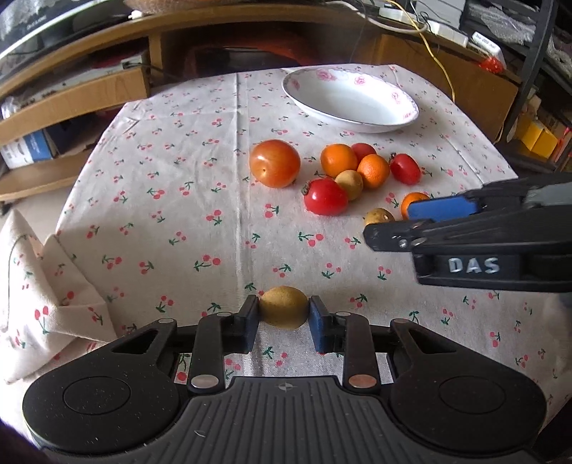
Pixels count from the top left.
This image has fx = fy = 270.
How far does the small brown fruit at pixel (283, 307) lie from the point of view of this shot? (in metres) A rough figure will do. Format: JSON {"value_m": 0.14}
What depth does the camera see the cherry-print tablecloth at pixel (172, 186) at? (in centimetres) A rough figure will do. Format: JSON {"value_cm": 23}
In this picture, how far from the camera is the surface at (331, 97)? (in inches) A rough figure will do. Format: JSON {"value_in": 13}
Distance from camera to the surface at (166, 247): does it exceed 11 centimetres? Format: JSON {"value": true}
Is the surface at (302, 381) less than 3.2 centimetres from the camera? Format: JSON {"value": false}
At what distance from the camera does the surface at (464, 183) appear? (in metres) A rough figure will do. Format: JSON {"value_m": 0.26}
